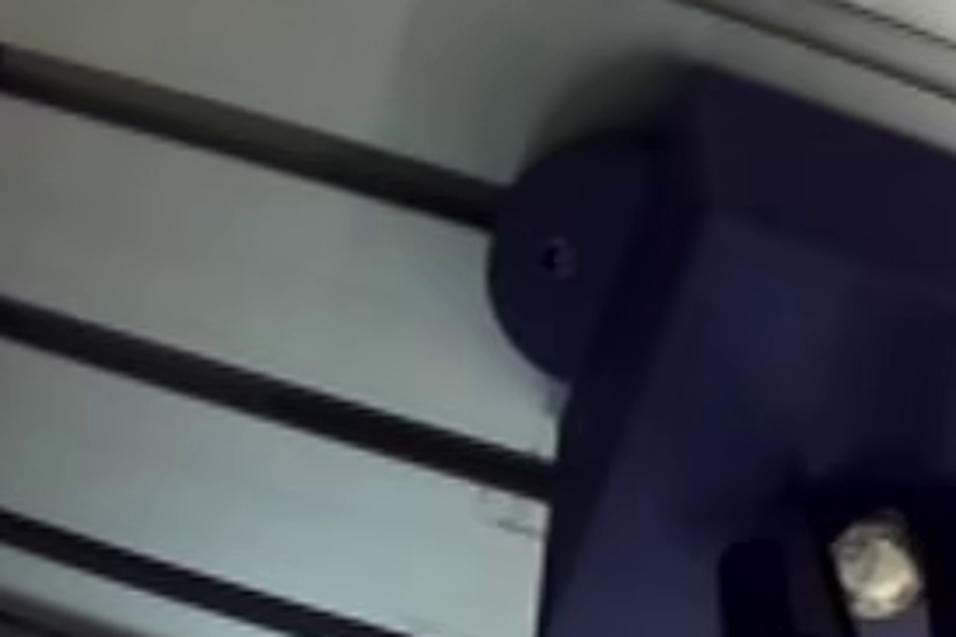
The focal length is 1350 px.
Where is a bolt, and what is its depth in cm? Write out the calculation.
Pixel: (877, 565)
Edge pixels: (859, 524), (895, 619)
Size in pixels = √((895 − 859)² + (619 − 524)²) = 102 px
True size ≈ 1.4 cm
Depth = focal length × true size ÷ size in pixels = 1350 × 1.4 ÷ 102 = 18.5 cm
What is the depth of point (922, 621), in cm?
18.0
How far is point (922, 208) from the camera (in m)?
0.192
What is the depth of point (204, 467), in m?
0.259
